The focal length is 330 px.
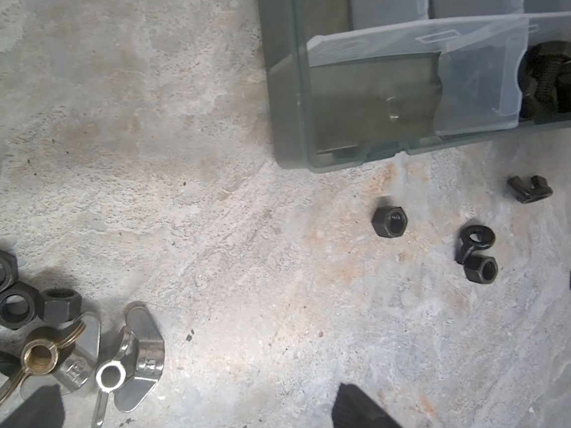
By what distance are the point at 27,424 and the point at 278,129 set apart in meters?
0.186

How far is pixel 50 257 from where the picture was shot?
16.5cm

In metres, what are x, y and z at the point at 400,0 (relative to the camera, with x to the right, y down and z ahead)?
(0.063, -0.117, 0.218)

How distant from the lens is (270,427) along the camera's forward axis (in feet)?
0.806

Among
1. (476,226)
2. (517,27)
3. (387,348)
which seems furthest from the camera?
(476,226)

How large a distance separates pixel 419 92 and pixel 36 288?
0.979ft

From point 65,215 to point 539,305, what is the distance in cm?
41.6

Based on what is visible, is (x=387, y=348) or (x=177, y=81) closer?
(x=177, y=81)

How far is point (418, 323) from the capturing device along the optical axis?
0.308m

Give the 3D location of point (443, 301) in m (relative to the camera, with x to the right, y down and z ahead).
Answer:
(0.123, 0.068, 0.320)

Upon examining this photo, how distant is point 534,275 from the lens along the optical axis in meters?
0.373

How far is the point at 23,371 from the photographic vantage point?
15.1 centimetres

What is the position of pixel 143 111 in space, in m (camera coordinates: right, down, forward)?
(-0.086, -0.058, 0.186)

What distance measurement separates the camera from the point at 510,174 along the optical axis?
1.141ft

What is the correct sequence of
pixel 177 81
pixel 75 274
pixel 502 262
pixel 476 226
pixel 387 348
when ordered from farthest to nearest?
1. pixel 502 262
2. pixel 476 226
3. pixel 387 348
4. pixel 177 81
5. pixel 75 274

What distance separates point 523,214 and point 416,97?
152mm

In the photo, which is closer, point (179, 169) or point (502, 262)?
point (179, 169)

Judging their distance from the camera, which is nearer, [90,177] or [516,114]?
[90,177]

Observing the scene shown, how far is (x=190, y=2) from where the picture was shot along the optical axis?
0.197 metres

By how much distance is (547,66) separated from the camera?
325 mm

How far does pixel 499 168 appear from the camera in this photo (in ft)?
1.116

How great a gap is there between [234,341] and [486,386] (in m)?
0.250

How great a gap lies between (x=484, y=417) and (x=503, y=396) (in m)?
0.027
